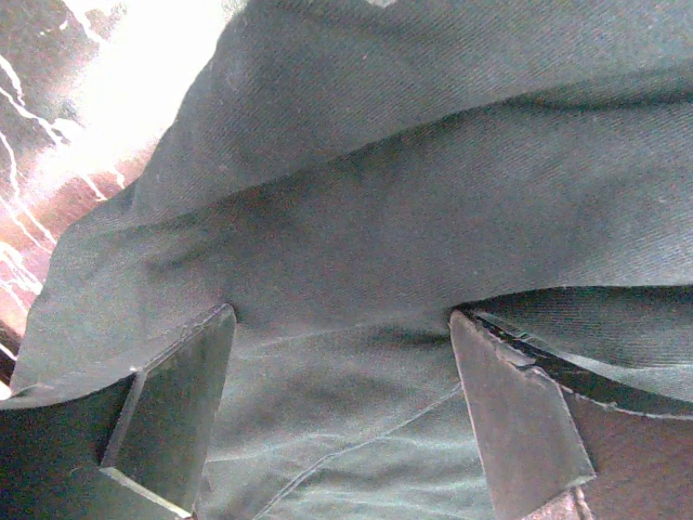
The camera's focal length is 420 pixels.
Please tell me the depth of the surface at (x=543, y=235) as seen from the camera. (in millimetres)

124 mm

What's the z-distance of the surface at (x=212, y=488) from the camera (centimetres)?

26.8 cm

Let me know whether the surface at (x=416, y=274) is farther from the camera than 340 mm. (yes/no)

no

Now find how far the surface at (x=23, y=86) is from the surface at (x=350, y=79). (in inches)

5.0 in

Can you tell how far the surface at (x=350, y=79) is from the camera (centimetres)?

11.3 cm

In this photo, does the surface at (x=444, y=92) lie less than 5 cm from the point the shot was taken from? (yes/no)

no

